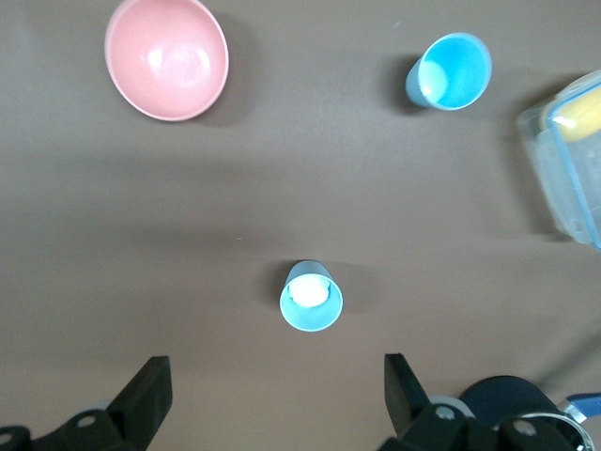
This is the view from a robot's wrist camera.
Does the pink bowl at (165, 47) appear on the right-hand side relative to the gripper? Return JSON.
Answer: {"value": false}
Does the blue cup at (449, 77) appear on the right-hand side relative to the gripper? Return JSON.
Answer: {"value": true}
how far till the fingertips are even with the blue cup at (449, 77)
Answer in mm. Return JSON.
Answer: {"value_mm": 311}
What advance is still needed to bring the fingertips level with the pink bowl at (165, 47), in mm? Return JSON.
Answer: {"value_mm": 297}
